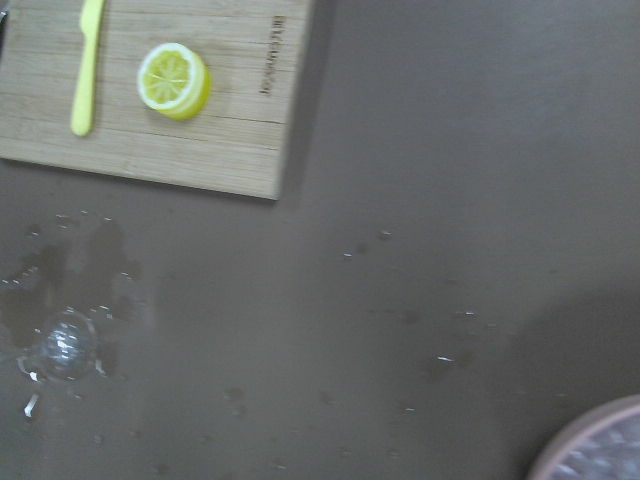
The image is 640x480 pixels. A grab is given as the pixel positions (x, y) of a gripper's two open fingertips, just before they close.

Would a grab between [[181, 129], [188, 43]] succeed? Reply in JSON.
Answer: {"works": true}

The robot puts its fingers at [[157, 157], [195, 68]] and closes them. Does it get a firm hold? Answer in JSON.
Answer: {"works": false, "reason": "finger_hits_object"}

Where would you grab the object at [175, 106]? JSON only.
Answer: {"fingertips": [[157, 124], [203, 46]]}

